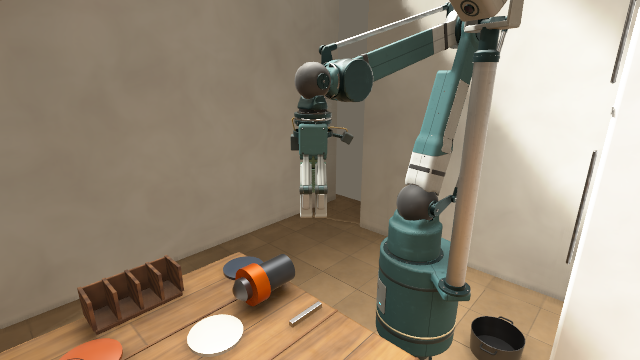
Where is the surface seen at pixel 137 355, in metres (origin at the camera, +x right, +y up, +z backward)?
(-0.455, -0.437, -0.848)

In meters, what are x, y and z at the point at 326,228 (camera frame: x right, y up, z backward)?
(0.064, -0.476, -3.342)

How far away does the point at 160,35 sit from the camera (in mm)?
2322

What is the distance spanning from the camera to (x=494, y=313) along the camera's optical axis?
2.162 meters

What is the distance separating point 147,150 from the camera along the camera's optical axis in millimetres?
2415

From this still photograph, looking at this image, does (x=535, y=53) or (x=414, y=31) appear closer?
(x=535, y=53)

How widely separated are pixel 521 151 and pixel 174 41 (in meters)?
2.489

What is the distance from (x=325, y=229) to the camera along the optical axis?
3.320m

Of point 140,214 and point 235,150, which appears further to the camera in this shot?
point 235,150

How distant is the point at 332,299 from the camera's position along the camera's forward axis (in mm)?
2292

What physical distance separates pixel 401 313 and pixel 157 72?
219.8cm

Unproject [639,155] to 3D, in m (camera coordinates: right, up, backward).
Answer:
(1.069, 0.082, -1.140)

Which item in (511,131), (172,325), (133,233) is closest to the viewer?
(172,325)

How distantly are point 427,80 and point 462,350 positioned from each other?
1840 millimetres

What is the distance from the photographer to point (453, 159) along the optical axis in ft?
8.477

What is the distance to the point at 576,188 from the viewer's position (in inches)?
82.36

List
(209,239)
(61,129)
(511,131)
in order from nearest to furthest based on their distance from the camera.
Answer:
(61,129), (511,131), (209,239)

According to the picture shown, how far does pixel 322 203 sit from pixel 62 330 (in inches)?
31.90

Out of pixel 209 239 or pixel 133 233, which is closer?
pixel 133 233

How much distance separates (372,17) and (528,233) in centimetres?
202.4

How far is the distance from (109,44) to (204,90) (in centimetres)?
67.8

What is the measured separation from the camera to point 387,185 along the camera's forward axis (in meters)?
3.051

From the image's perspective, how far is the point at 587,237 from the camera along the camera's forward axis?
50.74 inches
